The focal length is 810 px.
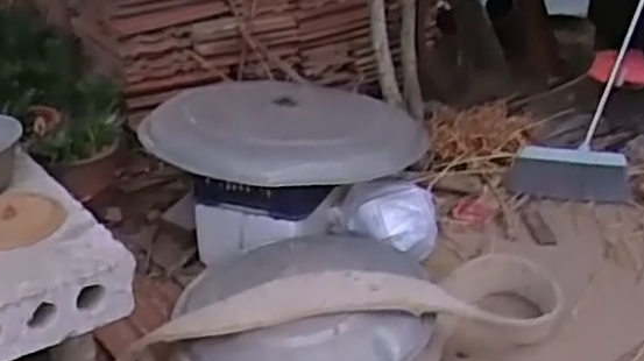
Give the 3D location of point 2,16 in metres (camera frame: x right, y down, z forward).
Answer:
(-1.024, -0.525, 2.583)

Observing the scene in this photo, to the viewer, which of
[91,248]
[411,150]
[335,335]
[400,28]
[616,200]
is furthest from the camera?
[400,28]

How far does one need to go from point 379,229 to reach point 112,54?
3.391 feet

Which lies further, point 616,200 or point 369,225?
point 616,200

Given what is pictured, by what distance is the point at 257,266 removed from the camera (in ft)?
4.878

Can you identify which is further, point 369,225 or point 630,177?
point 630,177

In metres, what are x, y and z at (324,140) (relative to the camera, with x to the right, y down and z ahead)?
(0.004, -0.078, 1.561)

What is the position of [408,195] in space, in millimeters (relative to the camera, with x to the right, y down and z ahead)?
(181, 31, 1696)

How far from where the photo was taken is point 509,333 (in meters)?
1.599

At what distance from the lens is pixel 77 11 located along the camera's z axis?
2432 mm

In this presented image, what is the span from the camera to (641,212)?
199.8 centimetres

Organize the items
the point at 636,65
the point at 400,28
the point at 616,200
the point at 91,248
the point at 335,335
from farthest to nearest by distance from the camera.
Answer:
the point at 400,28, the point at 636,65, the point at 616,200, the point at 335,335, the point at 91,248

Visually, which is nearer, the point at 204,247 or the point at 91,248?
the point at 91,248

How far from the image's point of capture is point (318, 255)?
1534 millimetres

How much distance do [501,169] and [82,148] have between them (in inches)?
43.48

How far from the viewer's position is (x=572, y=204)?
2104mm

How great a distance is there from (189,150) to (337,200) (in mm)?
373

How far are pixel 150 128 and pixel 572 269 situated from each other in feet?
3.341

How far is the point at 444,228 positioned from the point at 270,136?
0.615 meters

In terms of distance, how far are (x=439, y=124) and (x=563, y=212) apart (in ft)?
1.448

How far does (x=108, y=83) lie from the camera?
7.514 feet

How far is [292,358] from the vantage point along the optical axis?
1.331 m

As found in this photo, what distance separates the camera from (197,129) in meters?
1.633
